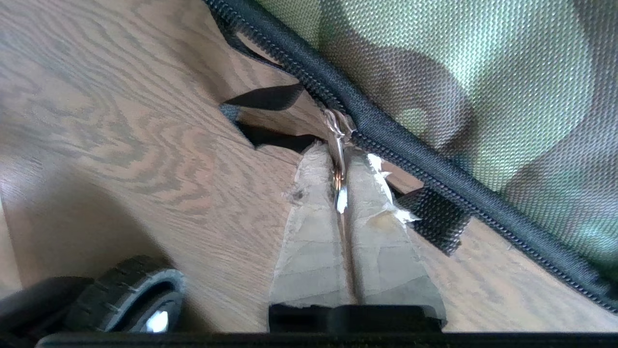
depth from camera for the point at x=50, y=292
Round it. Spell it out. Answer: forty-one centimetres
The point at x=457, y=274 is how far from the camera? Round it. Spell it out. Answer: thirty centimetres
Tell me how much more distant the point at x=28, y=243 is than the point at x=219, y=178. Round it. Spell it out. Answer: twenty-three centimetres
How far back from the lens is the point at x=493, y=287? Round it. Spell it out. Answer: twenty-nine centimetres
